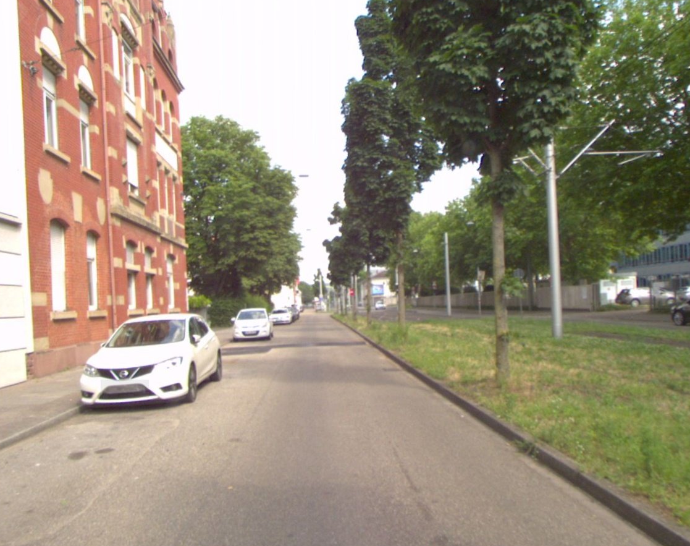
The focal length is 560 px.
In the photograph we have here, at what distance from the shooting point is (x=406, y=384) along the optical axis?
1129 centimetres

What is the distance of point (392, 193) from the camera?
17567 mm

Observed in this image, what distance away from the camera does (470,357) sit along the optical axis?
14.1 m

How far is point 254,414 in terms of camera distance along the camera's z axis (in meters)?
8.48

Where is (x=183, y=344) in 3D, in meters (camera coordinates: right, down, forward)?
(-2.89, 1.27, 9.80)

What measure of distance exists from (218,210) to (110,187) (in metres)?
24.8

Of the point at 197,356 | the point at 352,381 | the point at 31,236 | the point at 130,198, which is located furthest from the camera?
the point at 130,198

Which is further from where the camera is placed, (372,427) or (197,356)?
(197,356)

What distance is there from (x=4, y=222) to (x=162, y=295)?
11257 mm

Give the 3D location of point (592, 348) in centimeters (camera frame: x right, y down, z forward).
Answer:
(627, 195, 1451)

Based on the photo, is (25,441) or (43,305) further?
(43,305)

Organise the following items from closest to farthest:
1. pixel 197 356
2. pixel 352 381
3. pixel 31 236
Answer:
pixel 197 356 < pixel 352 381 < pixel 31 236

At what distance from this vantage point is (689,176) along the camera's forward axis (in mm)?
30453

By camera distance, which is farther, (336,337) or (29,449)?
(336,337)

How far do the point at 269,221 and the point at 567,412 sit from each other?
126 ft

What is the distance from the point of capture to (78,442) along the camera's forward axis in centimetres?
722

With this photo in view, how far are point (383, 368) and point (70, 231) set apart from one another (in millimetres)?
8935

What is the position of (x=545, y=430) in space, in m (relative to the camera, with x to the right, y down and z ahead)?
(2.26, 1.79, 6.36)

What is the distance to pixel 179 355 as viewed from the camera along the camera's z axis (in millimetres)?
9215

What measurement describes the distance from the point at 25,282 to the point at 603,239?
4006 cm

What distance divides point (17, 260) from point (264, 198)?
3312 cm

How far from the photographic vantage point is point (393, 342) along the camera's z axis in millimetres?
18146

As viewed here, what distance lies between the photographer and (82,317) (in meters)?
15.2
